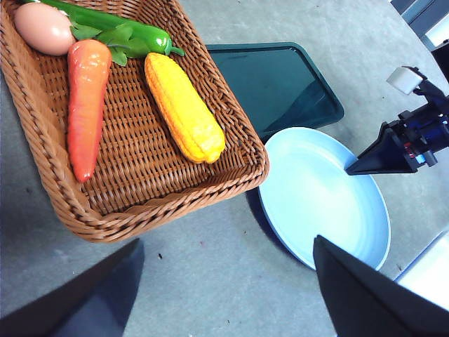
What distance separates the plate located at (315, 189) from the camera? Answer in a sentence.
The distance from the camera to the plate located at (315, 189) is 42.3 cm.
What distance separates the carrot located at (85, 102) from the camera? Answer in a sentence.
The distance from the camera to the carrot located at (85, 102) is 28.4 cm.
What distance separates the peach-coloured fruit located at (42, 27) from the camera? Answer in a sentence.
The distance from the camera to the peach-coloured fruit located at (42, 27) is 29.6 cm.
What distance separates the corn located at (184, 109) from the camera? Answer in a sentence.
The distance from the camera to the corn located at (184, 109) is 31.4 cm.
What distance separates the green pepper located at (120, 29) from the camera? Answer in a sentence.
The distance from the camera to the green pepper located at (120, 29) is 33.5 cm.
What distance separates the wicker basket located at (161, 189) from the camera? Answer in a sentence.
The distance from the camera to the wicker basket located at (161, 189) is 31.0 cm.
